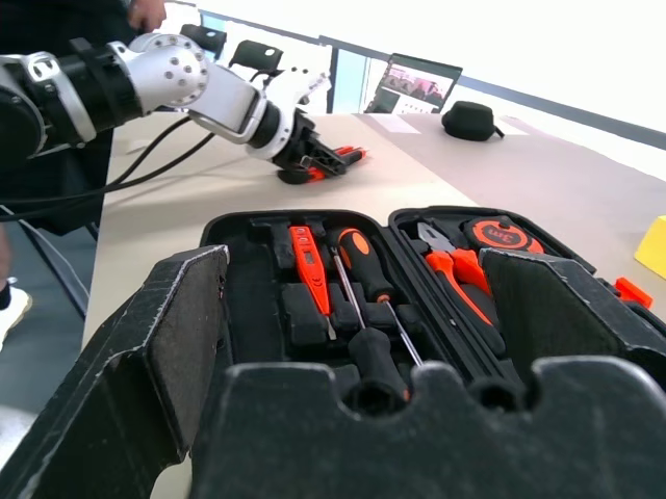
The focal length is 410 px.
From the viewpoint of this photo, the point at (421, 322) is 25.7 cm away.
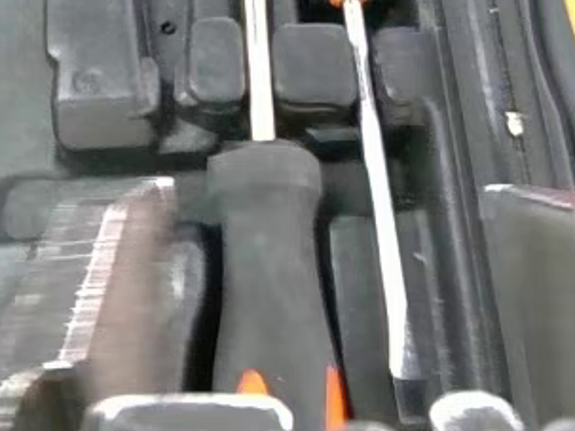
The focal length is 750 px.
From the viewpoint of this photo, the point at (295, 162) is 15.7 cm away.
